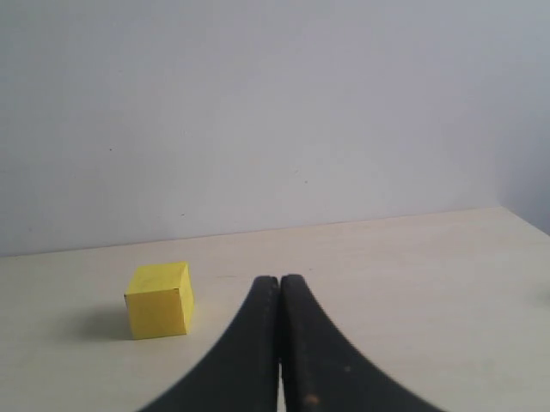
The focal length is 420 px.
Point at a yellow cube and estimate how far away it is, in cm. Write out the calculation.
Location: (159, 293)
Edge pixels: (155, 264), (163, 336)
Size in pixels = √((163 − 155)² + (336 − 264)²) = 72 px
True size ≈ 7.7 cm
Depth = focal length × true size / size in pixels = 420 × 7.7 / 72 = 44.9 cm
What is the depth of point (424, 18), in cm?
62.5
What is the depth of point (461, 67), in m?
0.651
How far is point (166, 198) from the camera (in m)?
0.672
